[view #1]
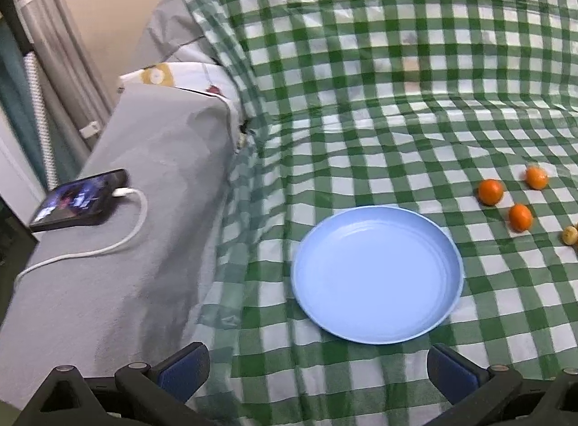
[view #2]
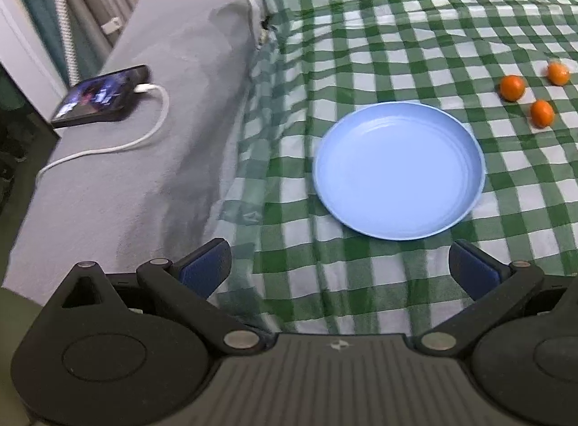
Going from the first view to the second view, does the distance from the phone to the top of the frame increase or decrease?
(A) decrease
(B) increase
A
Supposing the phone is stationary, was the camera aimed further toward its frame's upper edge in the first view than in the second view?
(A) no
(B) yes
B
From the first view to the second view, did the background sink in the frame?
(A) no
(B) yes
A
